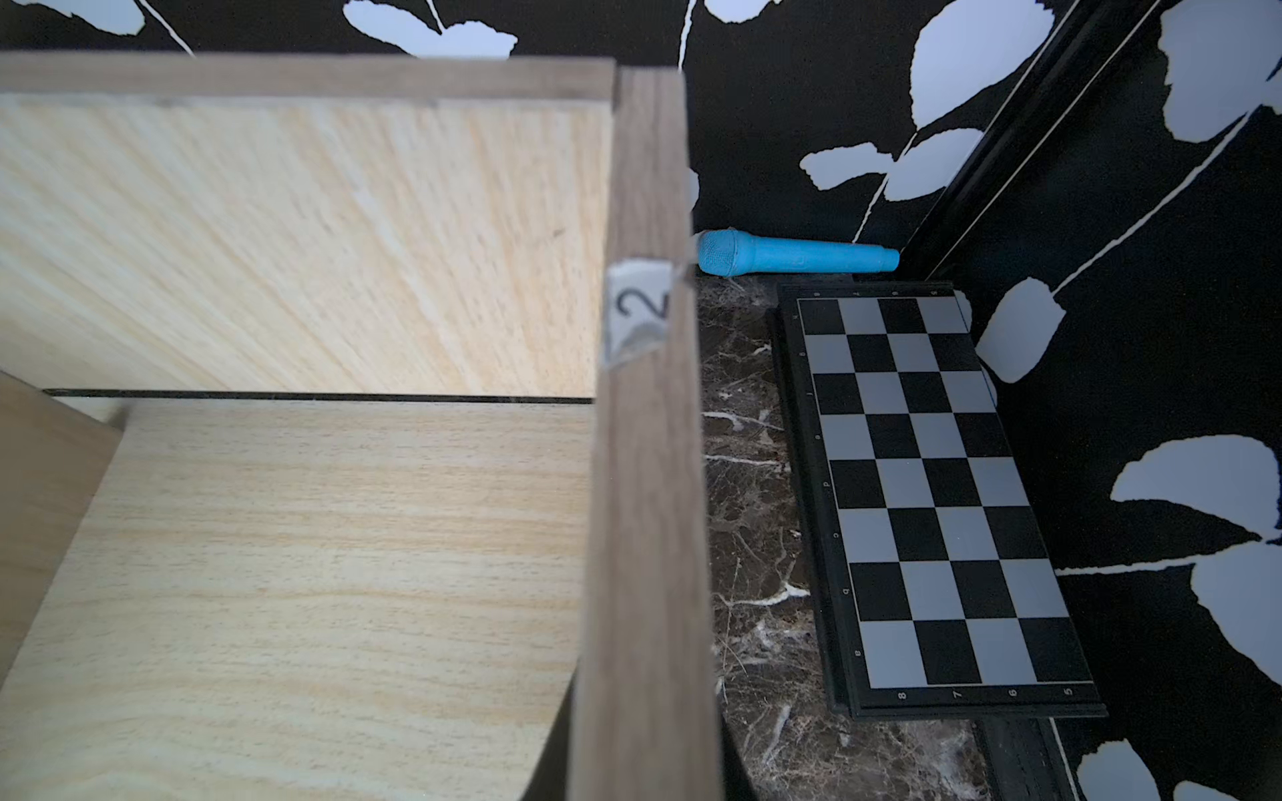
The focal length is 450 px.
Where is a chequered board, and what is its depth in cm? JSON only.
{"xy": [955, 632], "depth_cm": 33.2}
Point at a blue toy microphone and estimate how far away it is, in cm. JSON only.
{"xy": [732, 251], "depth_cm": 48.1}
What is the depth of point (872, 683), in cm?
32.0
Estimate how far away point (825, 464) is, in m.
0.38
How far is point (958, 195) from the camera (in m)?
0.44
